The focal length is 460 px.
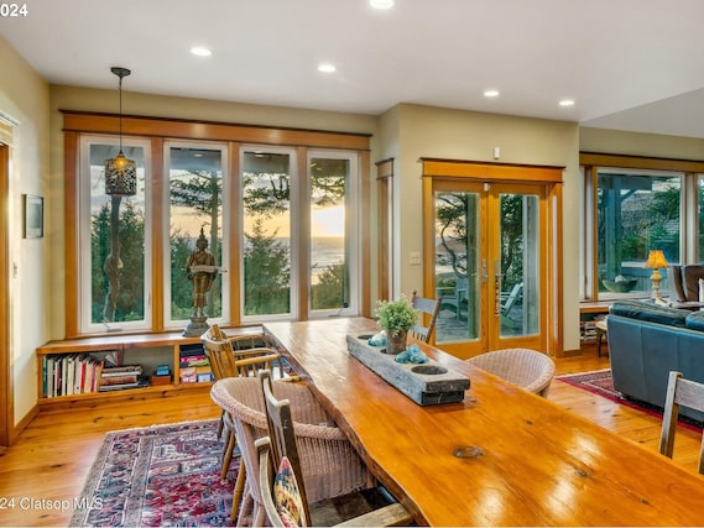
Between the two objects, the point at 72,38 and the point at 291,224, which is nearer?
the point at 72,38

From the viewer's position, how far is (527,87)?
4.16 m

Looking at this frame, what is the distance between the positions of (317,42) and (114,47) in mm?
1464

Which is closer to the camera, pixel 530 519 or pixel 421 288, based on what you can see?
pixel 530 519

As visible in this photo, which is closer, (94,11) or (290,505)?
(290,505)

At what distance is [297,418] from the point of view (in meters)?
2.19

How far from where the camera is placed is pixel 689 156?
262 inches

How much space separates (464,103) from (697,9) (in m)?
2.13

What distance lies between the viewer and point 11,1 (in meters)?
2.75

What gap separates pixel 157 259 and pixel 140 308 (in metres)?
0.50

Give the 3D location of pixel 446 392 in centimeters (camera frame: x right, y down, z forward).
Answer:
(33, 45, 162)

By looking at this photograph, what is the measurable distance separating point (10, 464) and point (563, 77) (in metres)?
4.96

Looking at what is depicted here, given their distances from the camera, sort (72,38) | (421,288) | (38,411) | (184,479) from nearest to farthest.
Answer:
(184,479) < (72,38) < (38,411) < (421,288)

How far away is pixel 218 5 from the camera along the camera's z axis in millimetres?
2768

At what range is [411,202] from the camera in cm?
467

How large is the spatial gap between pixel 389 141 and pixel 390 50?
152cm

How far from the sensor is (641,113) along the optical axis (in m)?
5.77

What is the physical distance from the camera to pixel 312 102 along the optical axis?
4620mm

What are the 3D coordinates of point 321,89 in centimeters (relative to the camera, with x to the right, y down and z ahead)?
(-28, -160, 425)

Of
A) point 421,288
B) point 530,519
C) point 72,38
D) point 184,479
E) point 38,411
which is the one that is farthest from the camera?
point 421,288

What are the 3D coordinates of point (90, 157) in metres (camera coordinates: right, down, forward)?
(-2.40, -0.98, 4.34)

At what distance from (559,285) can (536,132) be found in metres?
1.77

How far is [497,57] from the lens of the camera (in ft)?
11.5
